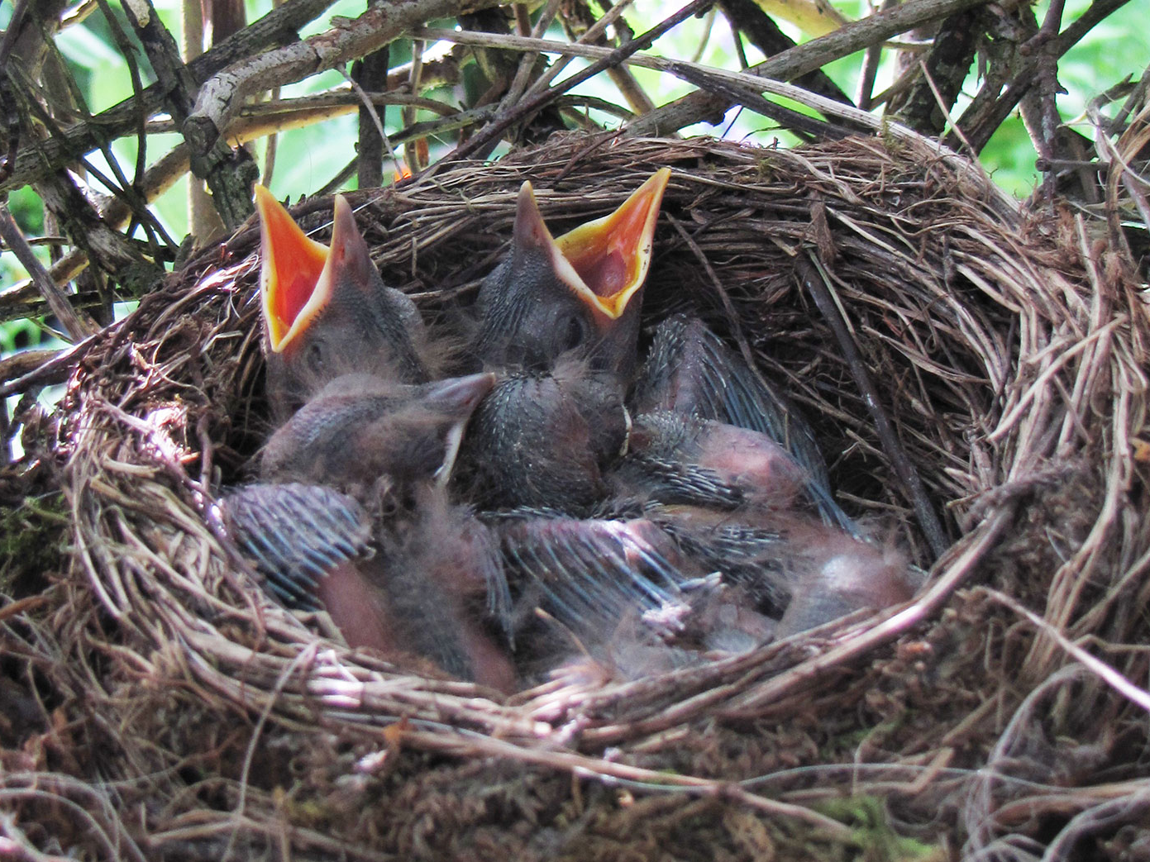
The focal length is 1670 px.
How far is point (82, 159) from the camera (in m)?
0.226
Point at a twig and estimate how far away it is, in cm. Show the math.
Pixel: (870, 399)
Edges: (804, 254), (943, 551)
Span in pixels = sqrt((943 - 804)^2 + (551 - 254)^2) = 328 px
Real span: about 4.3 cm
Distance = focal length * real span / span in pixels = 1670 * 4.3 / 328 = 21.9 cm
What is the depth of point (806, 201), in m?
0.238
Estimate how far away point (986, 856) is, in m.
0.151
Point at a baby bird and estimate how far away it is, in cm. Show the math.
Pixel: (558, 356)
Edges: (518, 505), (654, 174)
Span in pixels = sqrt((654 - 518)^2 + (505 - 174)^2) = 358 px
Real span: about 5.0 cm
Distance = focal length * real span / span in pixels = 1670 * 5.0 / 358 = 23.3 cm
